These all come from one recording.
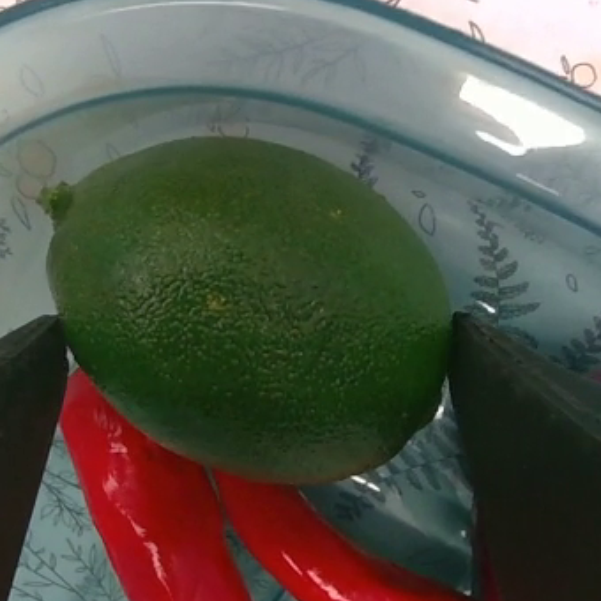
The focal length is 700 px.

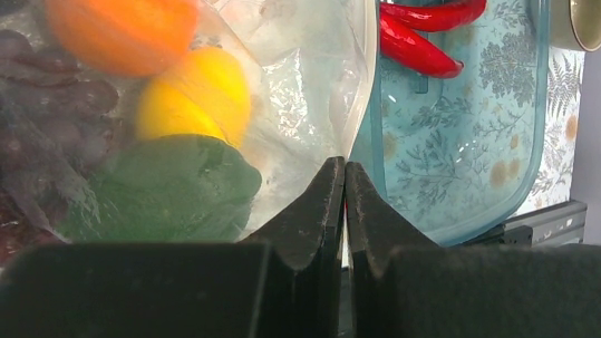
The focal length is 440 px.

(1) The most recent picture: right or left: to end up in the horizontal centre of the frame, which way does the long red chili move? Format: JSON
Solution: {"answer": "left"}
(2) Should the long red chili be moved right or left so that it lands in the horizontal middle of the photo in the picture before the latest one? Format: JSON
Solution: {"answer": "right"}
